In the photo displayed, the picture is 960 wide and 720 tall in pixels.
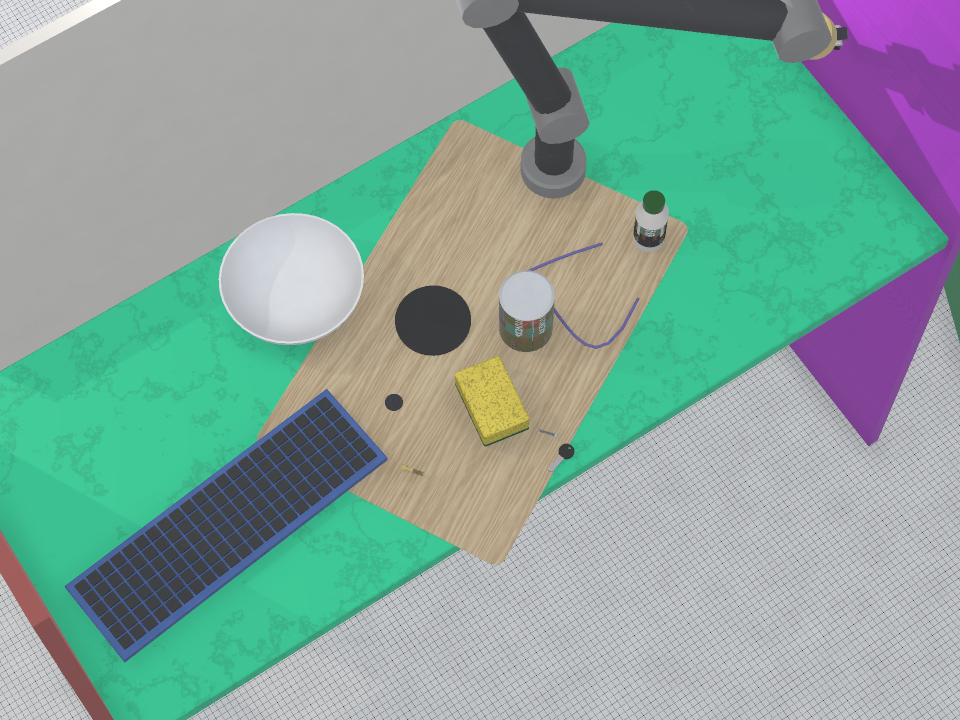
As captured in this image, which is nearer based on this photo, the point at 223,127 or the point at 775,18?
the point at 775,18

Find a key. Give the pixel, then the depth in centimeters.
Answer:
[562, 455], 291.3 centimeters

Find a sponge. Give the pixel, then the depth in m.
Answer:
(492, 401), 2.909 m

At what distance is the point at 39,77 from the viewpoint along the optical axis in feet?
9.236

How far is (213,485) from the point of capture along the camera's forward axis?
2884 mm

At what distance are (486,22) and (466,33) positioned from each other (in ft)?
2.492

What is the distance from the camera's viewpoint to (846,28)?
2.875 meters

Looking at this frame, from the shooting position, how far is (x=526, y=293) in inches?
113.87

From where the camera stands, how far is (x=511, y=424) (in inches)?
113.98

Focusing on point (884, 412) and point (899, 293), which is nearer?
point (899, 293)

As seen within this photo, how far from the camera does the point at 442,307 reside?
3.002 metres

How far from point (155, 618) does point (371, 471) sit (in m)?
0.342

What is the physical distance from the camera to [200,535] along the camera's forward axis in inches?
112.41

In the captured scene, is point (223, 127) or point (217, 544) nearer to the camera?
point (217, 544)

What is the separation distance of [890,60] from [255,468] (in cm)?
100.7

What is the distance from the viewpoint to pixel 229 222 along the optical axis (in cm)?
342.4

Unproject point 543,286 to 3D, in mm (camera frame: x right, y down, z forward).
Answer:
(84, -98, 2896)

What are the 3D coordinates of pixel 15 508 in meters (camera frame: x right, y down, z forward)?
(-0.615, 0.197, 2.891)

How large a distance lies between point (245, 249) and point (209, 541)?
0.419 meters
